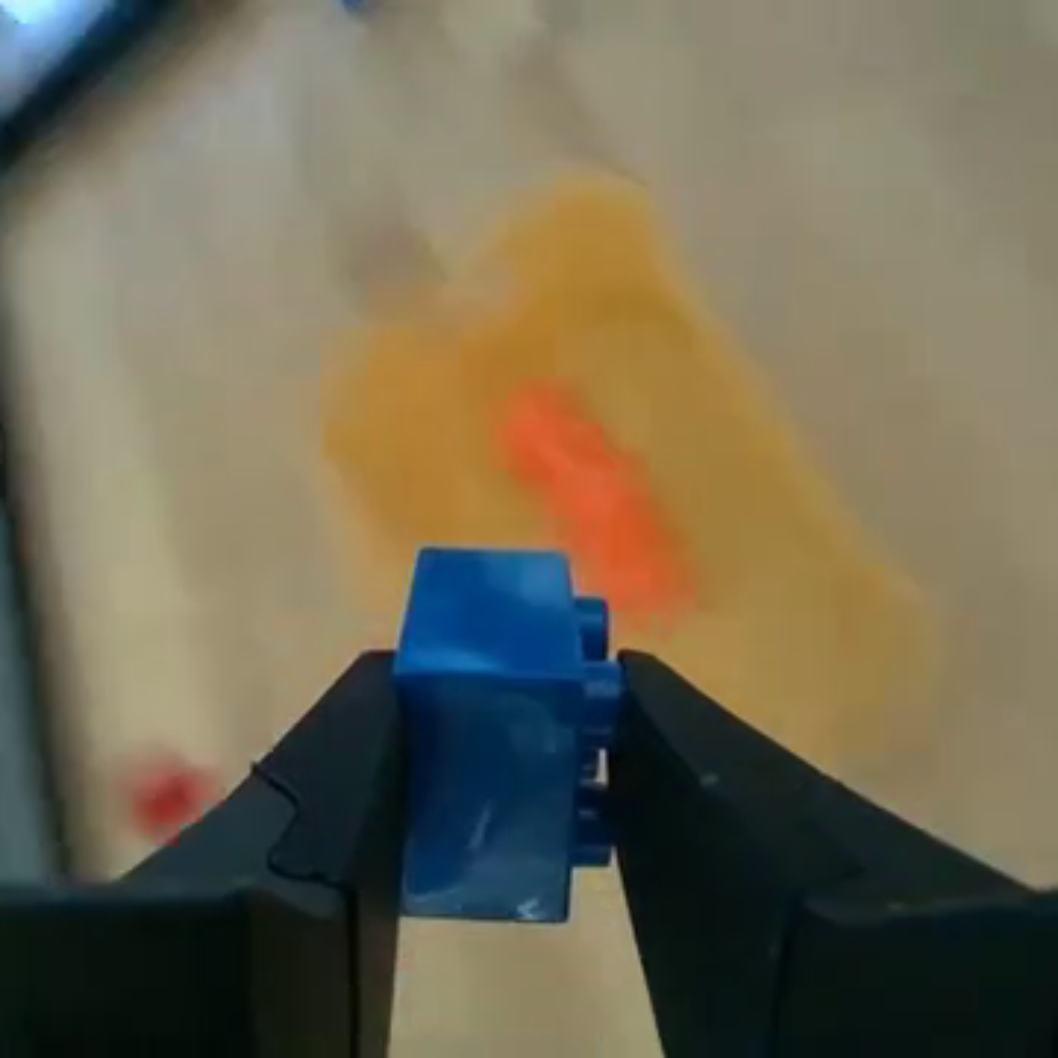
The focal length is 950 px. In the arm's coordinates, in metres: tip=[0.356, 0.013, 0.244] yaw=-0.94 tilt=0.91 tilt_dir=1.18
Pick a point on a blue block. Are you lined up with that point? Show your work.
Blue block: at (498, 733)
Going straight down, the gripper lands at: (510, 703)
Error right in the image ~ 0.005 m
Error up in the image ~ -0.006 m
Image right, in the arm's axes = (cos(yaw), sin(yaw)) = (cos(-0.94), sin(-0.94)) = (0.590, -0.808)
Image up, in the arm's axes = (-sin(yaw), cos(yaw)) = (0.808, 0.590)
Move = error right * image right + error up * image up = 0.005 * (0.590, -0.808) + (-0.006) * (0.808, 0.590) = (-0.002, -0.008) m
Goal = tip + move = (0.356, 0.013) + (-0.002, -0.008) = (0.354, 0.005) m
Distance to move = sqrt((-0.002)**2 + (-0.008)**2) = 0.008 m
Lined up (within 0.02 m)? 0.008 < 0.02, so yes
